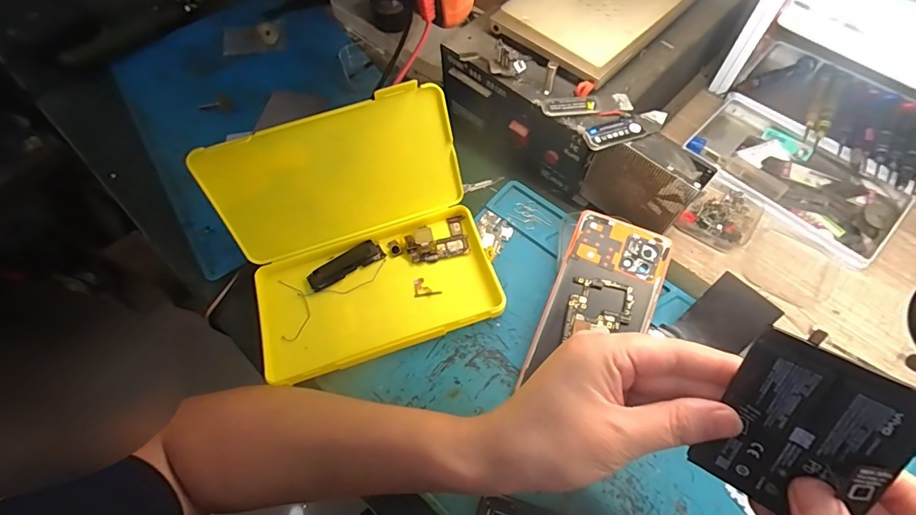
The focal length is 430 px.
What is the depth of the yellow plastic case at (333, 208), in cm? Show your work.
Opposite edges: (225, 300), (475, 224)
Real size ≈ 19.6 cm
Apparent size = √((475 - 225)² + (300 - 224)²) = 261 px
Distance from the camera = focal length × real size / apparent size = 430 × 19.6 / 261 = 32.3 cm
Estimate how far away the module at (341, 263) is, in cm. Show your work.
Opposite edges: (308, 283), (379, 246)
Real size ≈ 6.9 cm
Apparent size = √((379 - 308)² + (283 - 246)²) = 80 px
Distance from the camera = focal length × real size / apparent size = 430 × 6.9 / 80 = 37.1 cm
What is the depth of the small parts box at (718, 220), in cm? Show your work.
Opposite edges: (688, 205), (749, 239)
Real size ≈ 6.2 cm
Apparent size = √((749 - 688)² + (239 - 205)²) = 70 px
Distance from the camera = focal length × real size / apparent size = 430 × 6.2 / 70 = 38.1 cm
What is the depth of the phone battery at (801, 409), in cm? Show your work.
Opposite edges: (729, 382), (894, 480)
Real size ≈ 8.7 cm
Apparent size = √((894 - 729)² + (480 - 382)²) = 192 px
Distance from the camera = focal length × real size / apparent size = 430 × 8.7 / 192 = 19.5 cm
